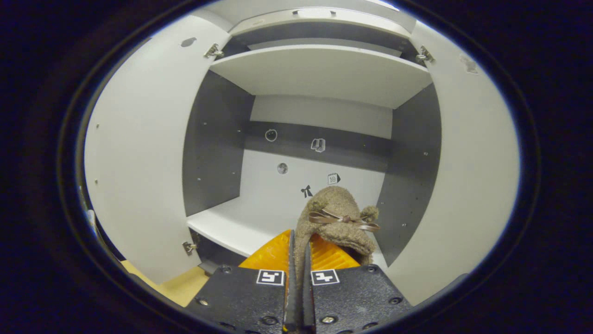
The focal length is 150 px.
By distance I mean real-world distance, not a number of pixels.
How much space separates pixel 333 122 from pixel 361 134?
94mm

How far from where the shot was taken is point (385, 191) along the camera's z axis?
0.36 meters

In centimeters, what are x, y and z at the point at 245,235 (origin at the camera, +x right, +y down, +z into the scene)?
(-11.7, 17.1, 29.7)

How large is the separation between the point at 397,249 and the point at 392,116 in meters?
0.42

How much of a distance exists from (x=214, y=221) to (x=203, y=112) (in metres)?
0.32

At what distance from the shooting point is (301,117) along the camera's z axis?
45.0cm

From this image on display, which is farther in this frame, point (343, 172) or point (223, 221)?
point (343, 172)

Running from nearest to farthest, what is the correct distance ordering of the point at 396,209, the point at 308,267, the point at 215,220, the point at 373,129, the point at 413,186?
the point at 308,267, the point at 413,186, the point at 396,209, the point at 215,220, the point at 373,129

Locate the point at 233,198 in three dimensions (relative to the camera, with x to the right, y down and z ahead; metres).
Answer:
(-0.234, 0.117, 0.509)

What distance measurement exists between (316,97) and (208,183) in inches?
17.58

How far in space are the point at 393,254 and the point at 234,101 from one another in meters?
0.61

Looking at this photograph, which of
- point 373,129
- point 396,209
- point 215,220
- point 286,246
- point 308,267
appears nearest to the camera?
point 308,267

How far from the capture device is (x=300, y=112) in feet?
1.47

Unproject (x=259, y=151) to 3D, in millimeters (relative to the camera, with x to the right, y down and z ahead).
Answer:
(-129, -75, 500)

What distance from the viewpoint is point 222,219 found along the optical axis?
349 millimetres

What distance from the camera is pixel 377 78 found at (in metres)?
0.22

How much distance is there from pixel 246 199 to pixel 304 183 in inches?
9.46

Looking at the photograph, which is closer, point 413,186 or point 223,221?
point 413,186

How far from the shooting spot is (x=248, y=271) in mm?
61

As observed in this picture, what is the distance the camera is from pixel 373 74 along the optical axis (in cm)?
21.1

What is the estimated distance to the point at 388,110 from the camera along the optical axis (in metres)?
0.37

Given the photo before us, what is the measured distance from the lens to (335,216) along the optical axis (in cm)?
12.6

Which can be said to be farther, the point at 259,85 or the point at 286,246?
the point at 259,85
